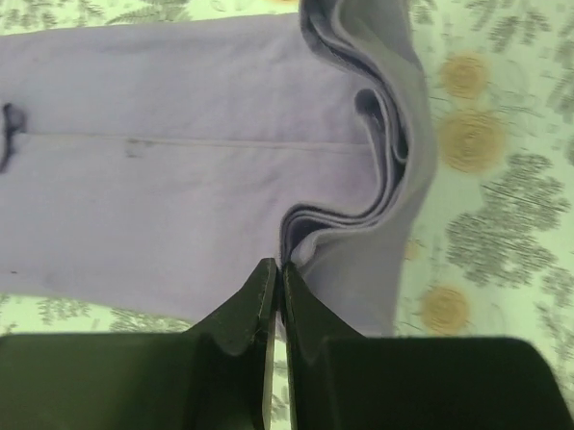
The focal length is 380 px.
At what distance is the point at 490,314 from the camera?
222 mm

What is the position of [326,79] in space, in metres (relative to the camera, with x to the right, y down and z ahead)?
(0.027, -0.092, 0.258)

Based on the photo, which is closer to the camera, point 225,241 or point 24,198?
point 225,241

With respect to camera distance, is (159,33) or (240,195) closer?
(240,195)

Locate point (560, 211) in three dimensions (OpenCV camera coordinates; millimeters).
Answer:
(160, -2, 221)

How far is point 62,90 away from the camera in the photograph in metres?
0.302

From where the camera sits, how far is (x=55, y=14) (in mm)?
311

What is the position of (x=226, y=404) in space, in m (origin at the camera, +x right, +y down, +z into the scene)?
(-0.007, 0.023, 0.045)

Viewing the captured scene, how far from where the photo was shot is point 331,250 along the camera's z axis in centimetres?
16.6

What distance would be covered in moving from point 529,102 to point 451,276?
0.116 m

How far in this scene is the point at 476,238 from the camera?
229 mm

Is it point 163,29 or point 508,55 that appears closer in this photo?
point 508,55

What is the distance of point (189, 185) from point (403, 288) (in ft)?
0.526

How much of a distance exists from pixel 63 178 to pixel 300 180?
7.44 inches

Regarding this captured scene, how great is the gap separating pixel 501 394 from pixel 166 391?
27 mm

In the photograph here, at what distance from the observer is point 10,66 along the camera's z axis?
12.40 inches

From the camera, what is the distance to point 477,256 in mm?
227

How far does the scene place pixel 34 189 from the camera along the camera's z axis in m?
0.296

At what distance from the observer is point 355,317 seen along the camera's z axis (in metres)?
0.205

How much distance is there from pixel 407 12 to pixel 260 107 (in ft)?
0.376

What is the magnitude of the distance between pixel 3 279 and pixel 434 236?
0.324 metres
